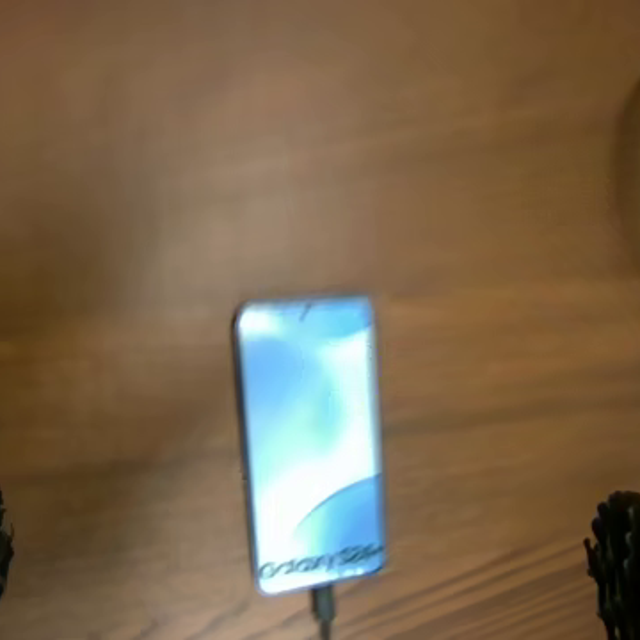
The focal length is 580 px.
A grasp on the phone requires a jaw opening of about 7.6 centimetres.
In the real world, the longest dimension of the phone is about 15.9 centimetres.
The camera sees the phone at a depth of 31.1 centimetres.
